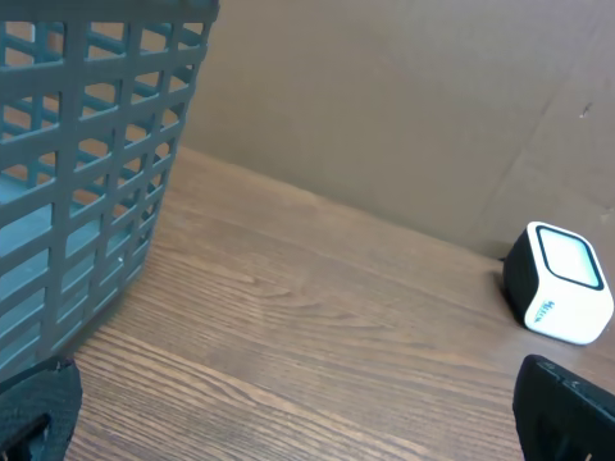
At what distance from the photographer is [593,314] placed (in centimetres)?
46.9

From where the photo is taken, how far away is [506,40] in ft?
1.701

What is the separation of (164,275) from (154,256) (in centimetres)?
3.0

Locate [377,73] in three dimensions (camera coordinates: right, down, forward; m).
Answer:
(0.094, -0.212, 0.565)

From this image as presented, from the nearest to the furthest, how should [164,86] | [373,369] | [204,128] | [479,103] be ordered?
[164,86] → [373,369] → [479,103] → [204,128]

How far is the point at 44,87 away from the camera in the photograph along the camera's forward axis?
133 millimetres

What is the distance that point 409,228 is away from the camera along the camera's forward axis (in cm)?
63.3

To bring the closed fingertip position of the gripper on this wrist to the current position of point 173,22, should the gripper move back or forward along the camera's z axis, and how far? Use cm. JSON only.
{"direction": "forward", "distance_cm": 9.6}

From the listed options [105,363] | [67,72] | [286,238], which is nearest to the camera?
[67,72]

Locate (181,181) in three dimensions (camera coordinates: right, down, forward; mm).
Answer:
(-166, -65, 540)

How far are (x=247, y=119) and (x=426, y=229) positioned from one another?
319 mm

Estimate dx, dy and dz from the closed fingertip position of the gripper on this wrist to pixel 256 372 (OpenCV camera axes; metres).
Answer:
(-0.034, 0.074, 0.219)

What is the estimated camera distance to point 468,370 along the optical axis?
39.3 centimetres

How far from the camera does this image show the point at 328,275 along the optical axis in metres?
0.458

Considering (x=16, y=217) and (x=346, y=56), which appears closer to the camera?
(x=16, y=217)

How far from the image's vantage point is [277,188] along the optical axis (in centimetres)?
61.0

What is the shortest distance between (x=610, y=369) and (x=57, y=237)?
1.811 feet

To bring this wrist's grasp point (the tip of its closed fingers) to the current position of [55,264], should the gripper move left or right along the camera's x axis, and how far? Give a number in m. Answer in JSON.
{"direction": "left", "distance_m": 0.114}

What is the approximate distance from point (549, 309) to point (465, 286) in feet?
0.306

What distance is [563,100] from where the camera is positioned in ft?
1.750

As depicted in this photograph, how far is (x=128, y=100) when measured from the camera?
18.6 cm

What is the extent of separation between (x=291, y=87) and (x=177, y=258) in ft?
1.053

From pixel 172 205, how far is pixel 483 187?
16.73 inches

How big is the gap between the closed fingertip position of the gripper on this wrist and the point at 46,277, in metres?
0.150

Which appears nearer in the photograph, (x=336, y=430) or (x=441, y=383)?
(x=336, y=430)

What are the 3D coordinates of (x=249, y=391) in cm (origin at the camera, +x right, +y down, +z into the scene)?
(-4.2, 11.6, 29.7)
